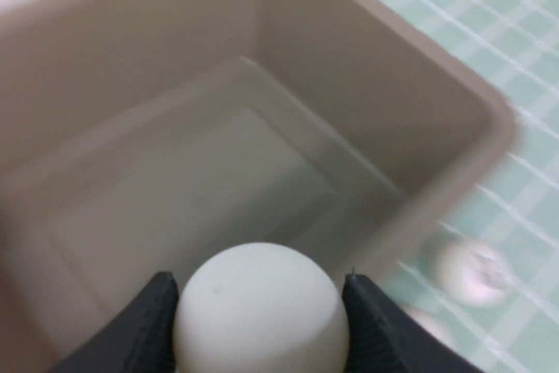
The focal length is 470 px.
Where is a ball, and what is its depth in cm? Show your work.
Location: (261, 316)
Endpoints: (177, 307), (343, 307)
Apparent size = 343 − 177 = 166 px
True size ≈ 3.7 cm
Depth = focal length × true size ÷ apparent size = 470 × 3.7 ÷ 166 = 10.5 cm
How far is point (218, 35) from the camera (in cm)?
33.8
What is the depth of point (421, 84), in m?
0.273
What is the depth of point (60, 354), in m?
0.249
